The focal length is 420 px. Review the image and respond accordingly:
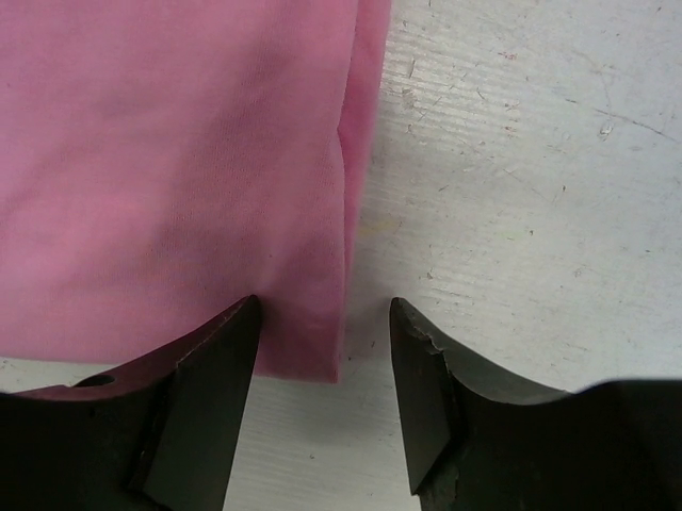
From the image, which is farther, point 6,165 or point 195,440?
point 6,165

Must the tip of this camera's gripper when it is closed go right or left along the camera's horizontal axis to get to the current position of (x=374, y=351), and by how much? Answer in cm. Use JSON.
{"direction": "right", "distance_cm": 1.9}

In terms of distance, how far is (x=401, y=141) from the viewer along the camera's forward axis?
0.14m

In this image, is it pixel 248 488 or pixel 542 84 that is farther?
pixel 248 488

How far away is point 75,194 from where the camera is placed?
0.447ft

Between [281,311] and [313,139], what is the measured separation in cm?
6.1

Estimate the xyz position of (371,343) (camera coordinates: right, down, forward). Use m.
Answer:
(0.011, 0.031, 0.157)

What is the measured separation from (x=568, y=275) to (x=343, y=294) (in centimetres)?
8.1

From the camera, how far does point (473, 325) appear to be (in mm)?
155

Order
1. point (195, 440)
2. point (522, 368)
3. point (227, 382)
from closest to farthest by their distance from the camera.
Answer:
point (195, 440)
point (227, 382)
point (522, 368)

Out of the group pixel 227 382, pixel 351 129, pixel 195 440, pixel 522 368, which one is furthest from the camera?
pixel 522 368

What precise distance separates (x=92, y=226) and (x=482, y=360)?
0.13m

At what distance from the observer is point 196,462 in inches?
3.41

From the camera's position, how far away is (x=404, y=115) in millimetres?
132

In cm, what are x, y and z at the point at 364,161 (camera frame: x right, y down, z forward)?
(0.8, -3.3, 13.5)

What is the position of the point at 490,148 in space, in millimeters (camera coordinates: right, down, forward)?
(49, -37, 135)

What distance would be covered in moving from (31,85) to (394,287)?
132mm

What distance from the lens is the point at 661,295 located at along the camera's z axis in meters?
0.15

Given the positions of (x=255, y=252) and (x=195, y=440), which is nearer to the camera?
(x=195, y=440)

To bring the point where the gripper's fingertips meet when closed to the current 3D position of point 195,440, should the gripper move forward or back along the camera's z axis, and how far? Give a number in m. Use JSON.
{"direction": "back", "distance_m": 0.064}

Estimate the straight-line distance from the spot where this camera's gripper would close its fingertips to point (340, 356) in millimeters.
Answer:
22

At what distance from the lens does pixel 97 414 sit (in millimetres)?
50

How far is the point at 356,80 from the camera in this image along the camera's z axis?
0.13 meters

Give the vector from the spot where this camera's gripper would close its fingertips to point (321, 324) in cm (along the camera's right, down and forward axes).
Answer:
(-0.1, 0.6, 0.3)

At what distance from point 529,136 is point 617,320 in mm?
78

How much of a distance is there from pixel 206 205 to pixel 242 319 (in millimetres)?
41

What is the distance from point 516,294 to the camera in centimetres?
15.1
